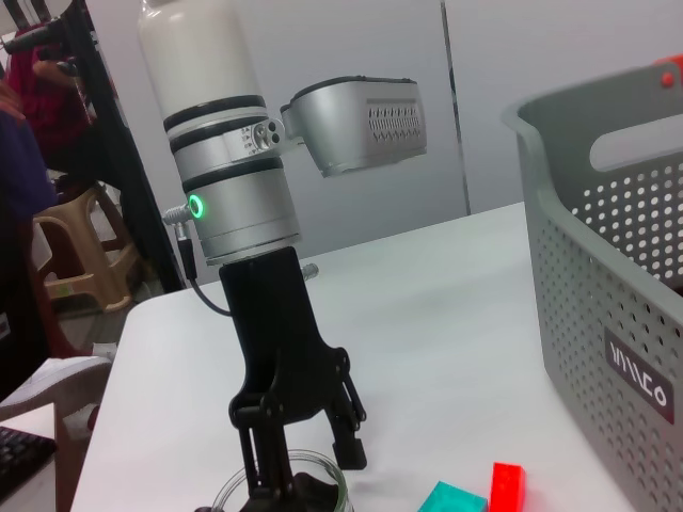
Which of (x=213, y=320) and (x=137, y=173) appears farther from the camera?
(x=137, y=173)

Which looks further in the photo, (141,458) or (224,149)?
(141,458)

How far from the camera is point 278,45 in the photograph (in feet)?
2.37

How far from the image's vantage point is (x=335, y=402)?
1.230 feet

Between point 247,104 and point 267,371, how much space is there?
139 mm

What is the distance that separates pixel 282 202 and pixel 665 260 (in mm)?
308

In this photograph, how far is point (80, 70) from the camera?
1036mm

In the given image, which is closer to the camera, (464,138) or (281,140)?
(281,140)

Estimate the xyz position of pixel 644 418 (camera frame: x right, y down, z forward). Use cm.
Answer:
(13.8, 7.4, 30.5)

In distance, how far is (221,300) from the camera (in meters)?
0.68

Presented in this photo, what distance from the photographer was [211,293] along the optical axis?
700mm

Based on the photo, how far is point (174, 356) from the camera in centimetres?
59.8

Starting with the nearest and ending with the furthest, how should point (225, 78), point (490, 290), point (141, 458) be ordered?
1. point (225, 78)
2. point (141, 458)
3. point (490, 290)

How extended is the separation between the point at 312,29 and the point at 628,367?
0.54m

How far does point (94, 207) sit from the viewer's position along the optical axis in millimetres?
2395

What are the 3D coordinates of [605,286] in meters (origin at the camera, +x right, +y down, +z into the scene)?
(0.120, 0.012, 0.304)

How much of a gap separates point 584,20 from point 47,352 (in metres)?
0.79

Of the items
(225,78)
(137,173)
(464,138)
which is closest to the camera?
(225,78)

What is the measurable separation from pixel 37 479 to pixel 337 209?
1.626ft

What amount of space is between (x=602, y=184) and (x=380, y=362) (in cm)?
21.4

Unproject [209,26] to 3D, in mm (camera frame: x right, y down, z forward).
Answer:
(-68, -115, 319)

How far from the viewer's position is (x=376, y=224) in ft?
2.72

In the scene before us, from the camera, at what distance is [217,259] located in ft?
1.11
